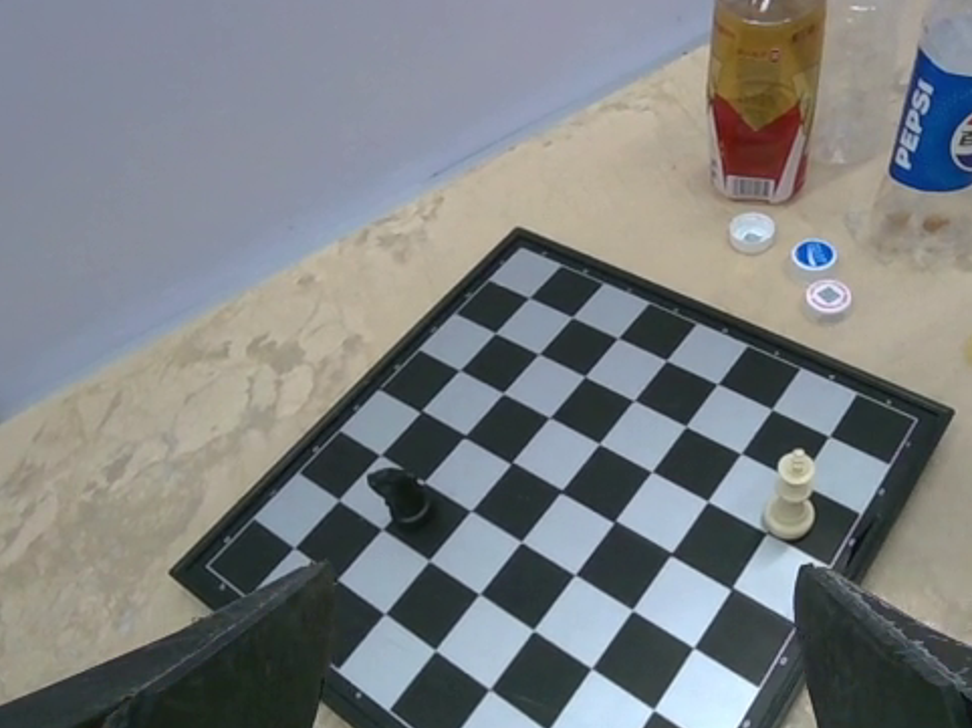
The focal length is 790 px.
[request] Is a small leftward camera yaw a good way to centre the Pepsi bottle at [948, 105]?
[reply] no
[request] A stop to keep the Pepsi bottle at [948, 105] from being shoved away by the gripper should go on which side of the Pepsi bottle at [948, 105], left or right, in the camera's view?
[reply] right
